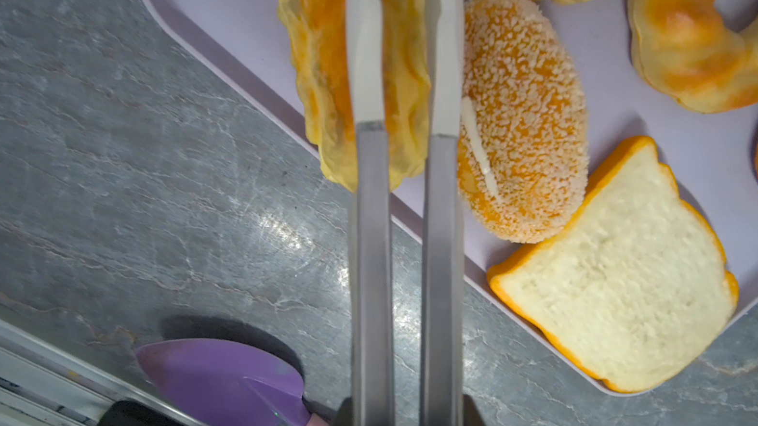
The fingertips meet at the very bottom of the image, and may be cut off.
Question: How much more must the gripper move forward for its fingers to be level with the seeded bun near (524, 113) (cm)? Digits only.
Answer: 7.1

Question: Before grasping, in my camera's picture, do I need to go up or down to point straight at the seeded bun near (524, 113)?
Answer: up

Question: how far left-right is the seeded bun near (524, 113) relative to the hand
Measure in cm. Digits only. Use signs: + is right.
Answer: +5.0

Question: Looking at the wrist camera feed, what's the up/down separation between the long loaf near (318, 48) and the gripper's pointing line (cm)? Digits only. Use signs: + is down.
Answer: -9.0

Question: Give the horizontal offset in the image from the fingertips to the long loaf near (318, 48). Measure in cm. Digits only. Count right as positive.
Answer: -2.8

Question: side-to-side offset of the toast slice near (622, 278) from fingertips
Measure in cm. Digits only. Use signs: + is right.
Answer: +13.1

